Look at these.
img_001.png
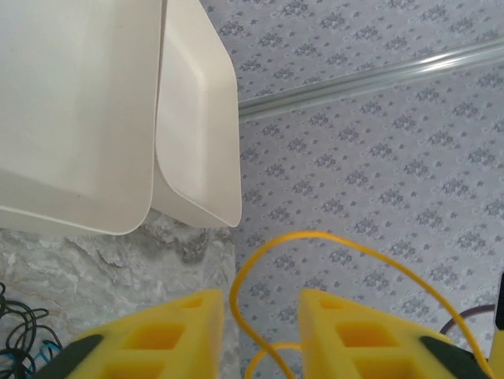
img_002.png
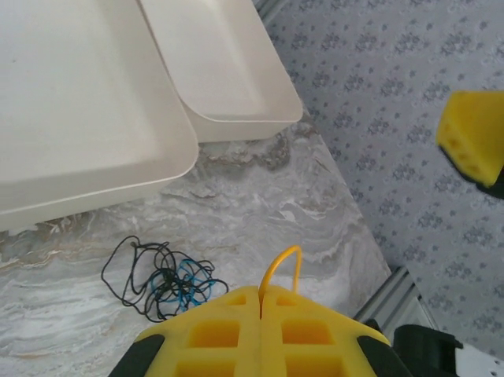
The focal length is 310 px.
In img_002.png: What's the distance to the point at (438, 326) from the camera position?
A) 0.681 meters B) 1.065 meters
A

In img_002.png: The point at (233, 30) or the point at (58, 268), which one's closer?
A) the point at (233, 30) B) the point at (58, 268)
B

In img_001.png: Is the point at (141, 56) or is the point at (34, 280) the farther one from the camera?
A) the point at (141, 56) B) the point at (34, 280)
A

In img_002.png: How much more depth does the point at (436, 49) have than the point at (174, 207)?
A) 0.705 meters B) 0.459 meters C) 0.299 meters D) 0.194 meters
D

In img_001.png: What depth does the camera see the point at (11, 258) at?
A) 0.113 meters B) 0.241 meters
B

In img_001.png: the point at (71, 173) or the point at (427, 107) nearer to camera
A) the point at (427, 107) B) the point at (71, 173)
B

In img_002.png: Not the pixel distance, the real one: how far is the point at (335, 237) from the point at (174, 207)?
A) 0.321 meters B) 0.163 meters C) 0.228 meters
A

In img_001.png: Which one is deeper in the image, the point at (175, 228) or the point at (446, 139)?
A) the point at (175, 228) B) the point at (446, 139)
B

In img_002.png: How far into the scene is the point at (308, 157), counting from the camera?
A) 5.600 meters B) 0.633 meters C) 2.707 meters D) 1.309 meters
B

